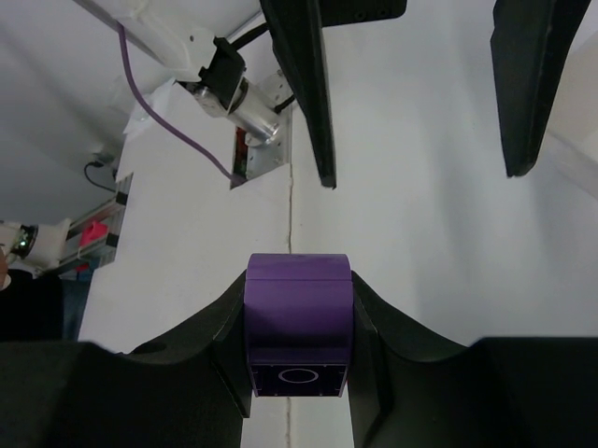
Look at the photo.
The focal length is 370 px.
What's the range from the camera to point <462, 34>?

43.1 centimetres.

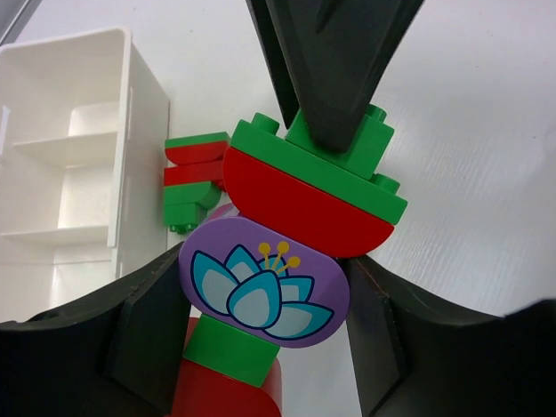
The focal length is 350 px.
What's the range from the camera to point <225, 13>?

40.7 centimetres.

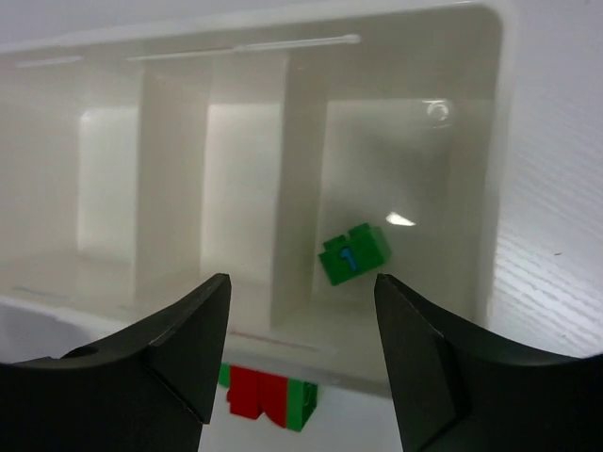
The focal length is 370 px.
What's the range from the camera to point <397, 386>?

11.7 centimetres.

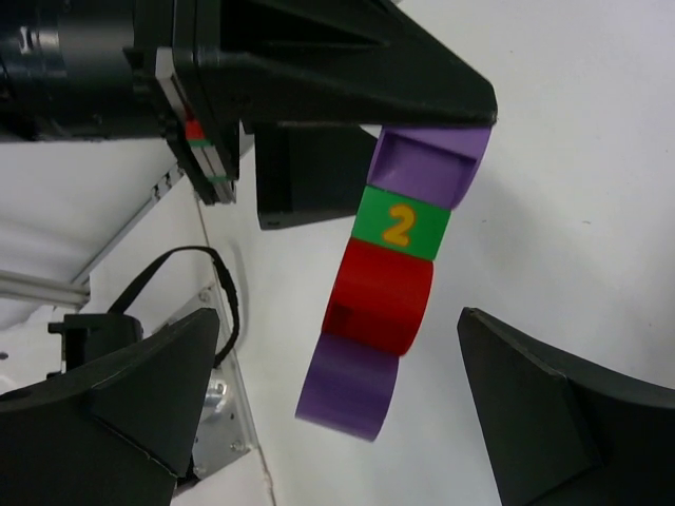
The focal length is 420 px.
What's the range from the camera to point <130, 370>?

8.9 centimetres.

